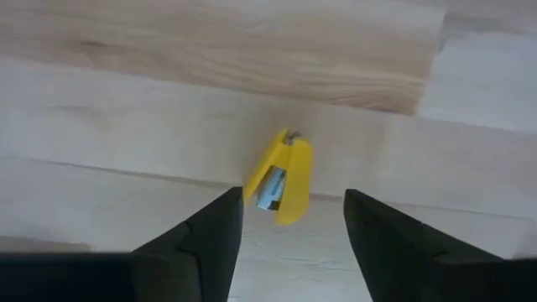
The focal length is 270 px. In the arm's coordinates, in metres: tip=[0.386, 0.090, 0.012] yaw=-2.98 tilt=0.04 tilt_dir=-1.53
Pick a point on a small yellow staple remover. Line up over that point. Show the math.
Small yellow staple remover: pixel (281, 178)
Where the gripper would land: (293, 187)
Error right in the picture ≈ -0.005 m
Error up in the picture ≈ 0.004 m
Picture right, in the arm's axes = (cos(yaw), sin(yaw)) = (cos(-2.98), sin(-2.98)) = (-0.987, -0.161)
Picture up, in the arm's axes = (-sin(yaw), cos(yaw)) = (0.161, -0.987)
Move = error right · picture right + error up · picture up = -0.005 · (-0.987, -0.161) + 0.004 · (0.161, -0.987) = (0.006, -0.003) m
New position = tip + move = (0.386, 0.090) + (0.006, -0.003) = (0.392, 0.087) m
Length of the move = √(0.006² + (-0.003)²) = 0.007 m
Already lined up (within 0.02 m)? 0.007 < 0.02, so yes
